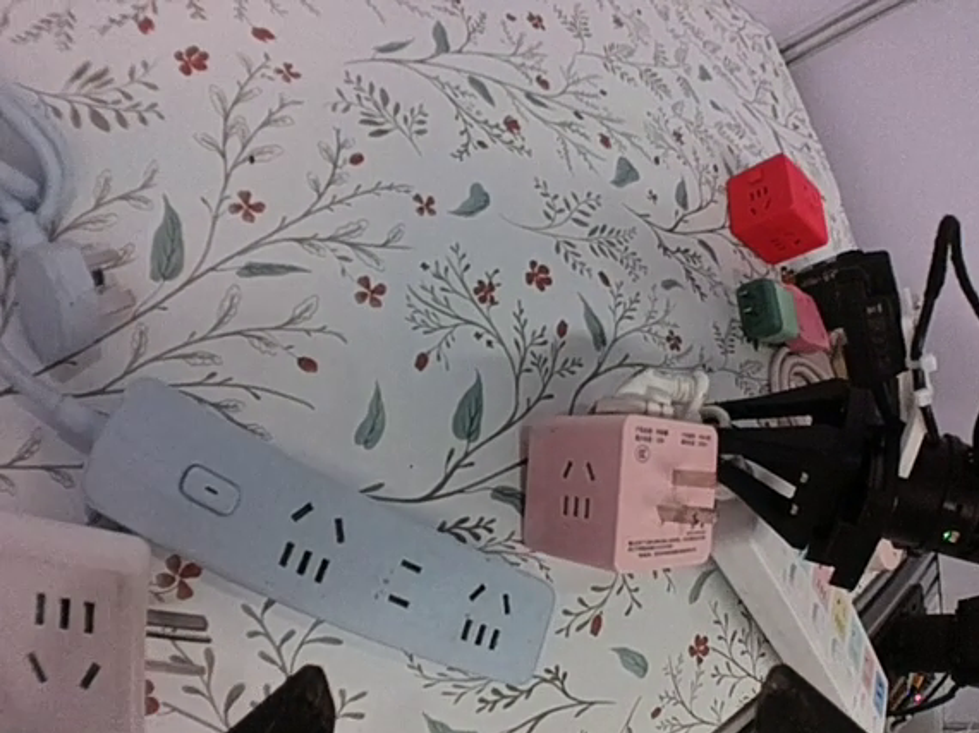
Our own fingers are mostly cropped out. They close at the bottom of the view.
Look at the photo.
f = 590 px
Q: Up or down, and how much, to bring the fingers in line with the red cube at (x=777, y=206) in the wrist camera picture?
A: 5.4 centimeters up
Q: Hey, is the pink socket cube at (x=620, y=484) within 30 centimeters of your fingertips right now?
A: yes
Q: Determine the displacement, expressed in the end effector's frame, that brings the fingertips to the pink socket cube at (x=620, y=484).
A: 2.7 centimeters to the right, 2.8 centimeters down and 11.7 centimeters forward
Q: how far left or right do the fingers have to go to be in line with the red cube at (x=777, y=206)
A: 17.2 centimeters to the right
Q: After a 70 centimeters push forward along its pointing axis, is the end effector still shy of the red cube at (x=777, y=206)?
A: no
